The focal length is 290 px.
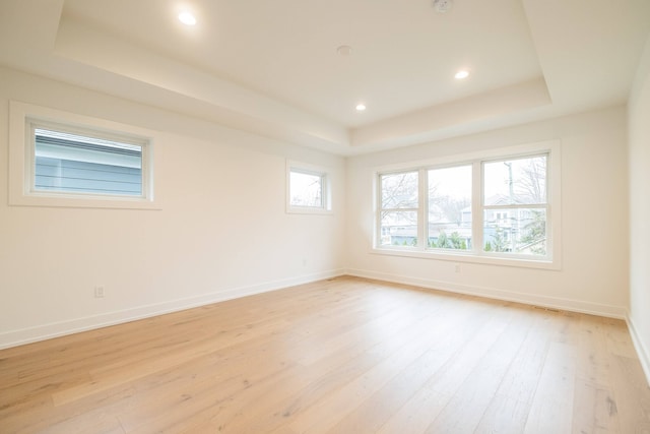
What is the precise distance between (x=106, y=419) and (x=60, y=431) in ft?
0.63

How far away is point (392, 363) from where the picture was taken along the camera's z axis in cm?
221

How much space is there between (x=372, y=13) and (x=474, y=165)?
293 cm

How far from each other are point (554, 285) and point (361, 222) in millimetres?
3082

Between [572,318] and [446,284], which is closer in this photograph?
[572,318]

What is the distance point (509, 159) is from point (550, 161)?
0.50 m

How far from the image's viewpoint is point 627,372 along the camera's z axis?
2.07m

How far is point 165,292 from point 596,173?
5251 mm

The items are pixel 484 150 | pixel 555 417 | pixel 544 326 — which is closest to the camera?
pixel 555 417

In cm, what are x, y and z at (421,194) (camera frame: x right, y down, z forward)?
(165, -38, 495)

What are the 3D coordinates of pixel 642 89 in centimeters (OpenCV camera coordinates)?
(259, -104, 237)

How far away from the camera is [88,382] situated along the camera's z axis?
1.95m

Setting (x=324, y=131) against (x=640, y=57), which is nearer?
(x=640, y=57)

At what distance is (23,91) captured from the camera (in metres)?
2.59

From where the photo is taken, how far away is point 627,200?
3.18 metres

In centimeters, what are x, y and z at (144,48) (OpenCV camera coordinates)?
(-169, -158, 272)

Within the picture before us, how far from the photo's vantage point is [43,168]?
2.80m

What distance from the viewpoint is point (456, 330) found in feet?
9.39

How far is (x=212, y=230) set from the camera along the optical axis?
12.7ft

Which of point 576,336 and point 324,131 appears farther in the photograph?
point 324,131

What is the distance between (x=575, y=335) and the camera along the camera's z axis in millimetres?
2744

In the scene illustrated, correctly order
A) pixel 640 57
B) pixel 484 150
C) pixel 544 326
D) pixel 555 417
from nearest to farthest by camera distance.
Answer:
pixel 555 417 → pixel 640 57 → pixel 544 326 → pixel 484 150

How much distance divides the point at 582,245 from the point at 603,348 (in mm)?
1441
